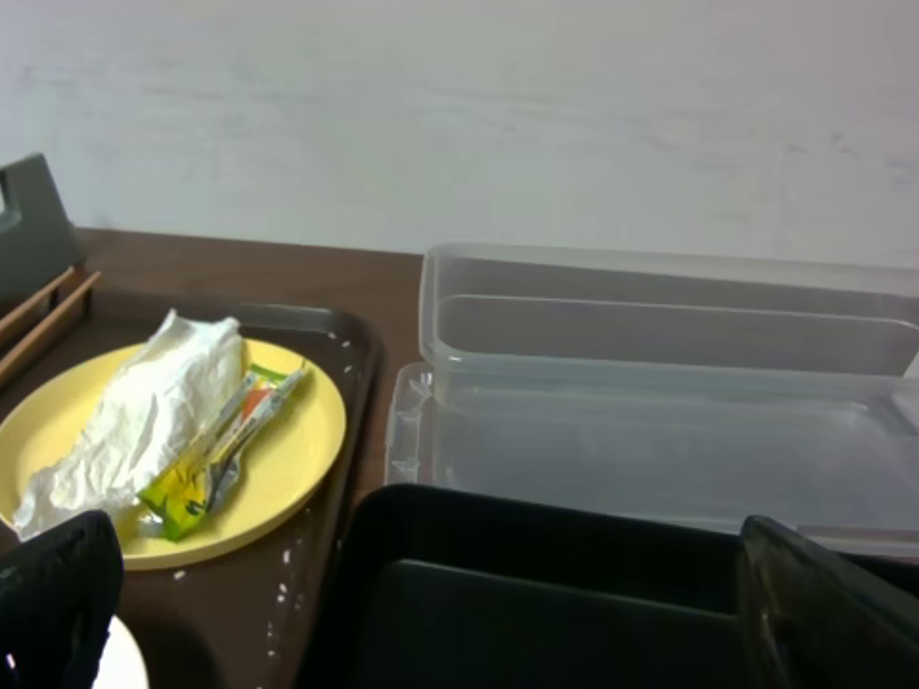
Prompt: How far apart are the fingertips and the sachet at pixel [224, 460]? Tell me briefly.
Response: Looks like 255 mm.

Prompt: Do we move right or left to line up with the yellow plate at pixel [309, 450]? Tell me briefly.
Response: Left, as far as I can tell.

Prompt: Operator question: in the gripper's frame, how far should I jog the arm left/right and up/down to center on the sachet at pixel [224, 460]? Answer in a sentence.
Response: In the gripper's frame, pointing the fingers straight at the sachet at pixel [224, 460] calls for a shift of 103 mm left and 122 mm down.

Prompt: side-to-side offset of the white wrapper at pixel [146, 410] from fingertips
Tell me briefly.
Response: Estimate: 150 mm left.

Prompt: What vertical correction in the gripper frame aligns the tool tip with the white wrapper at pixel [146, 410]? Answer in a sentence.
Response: Move 104 mm down.

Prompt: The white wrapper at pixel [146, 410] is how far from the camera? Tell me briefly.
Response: Close to 339 mm.

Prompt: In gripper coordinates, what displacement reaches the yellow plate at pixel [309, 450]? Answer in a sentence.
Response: Move 63 mm left, 130 mm down and 221 mm forward.

